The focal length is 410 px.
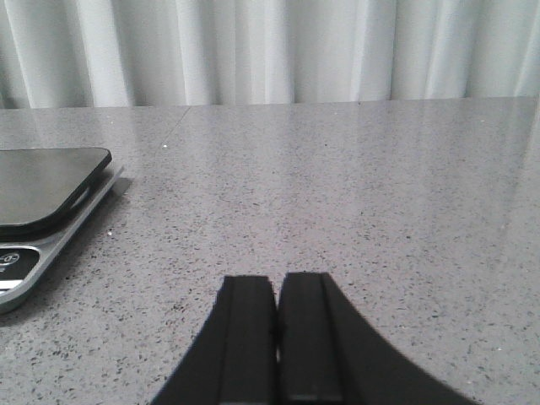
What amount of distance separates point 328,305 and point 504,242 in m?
0.255

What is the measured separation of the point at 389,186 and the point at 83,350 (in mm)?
281

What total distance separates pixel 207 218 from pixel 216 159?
13.9cm

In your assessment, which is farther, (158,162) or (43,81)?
(43,81)

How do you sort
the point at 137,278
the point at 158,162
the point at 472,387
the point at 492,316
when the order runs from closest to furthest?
the point at 472,387 → the point at 492,316 → the point at 137,278 → the point at 158,162

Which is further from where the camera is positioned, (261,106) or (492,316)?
(261,106)

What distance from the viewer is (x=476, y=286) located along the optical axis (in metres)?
0.254

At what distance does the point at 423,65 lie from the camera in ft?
2.223

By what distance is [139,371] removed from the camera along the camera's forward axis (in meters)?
0.203

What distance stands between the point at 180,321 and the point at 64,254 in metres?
0.119

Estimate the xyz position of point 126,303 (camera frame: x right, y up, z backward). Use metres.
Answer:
(-0.083, -0.066, -0.248)

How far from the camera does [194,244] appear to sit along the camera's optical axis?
305 mm

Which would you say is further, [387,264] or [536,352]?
[387,264]

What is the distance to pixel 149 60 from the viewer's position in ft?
2.247

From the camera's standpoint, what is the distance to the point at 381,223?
12.80 inches

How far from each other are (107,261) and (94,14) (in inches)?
19.39

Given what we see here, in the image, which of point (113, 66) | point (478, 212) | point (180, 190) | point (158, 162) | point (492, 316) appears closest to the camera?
point (492, 316)

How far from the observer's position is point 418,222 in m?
0.325

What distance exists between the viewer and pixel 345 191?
0.377 metres

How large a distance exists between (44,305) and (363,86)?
57.3cm

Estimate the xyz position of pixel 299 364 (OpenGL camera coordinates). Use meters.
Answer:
(0.006, -0.032, -0.077)

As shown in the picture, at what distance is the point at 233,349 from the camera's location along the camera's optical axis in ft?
0.256

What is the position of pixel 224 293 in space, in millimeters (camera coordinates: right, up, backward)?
(-10, -24, -98)
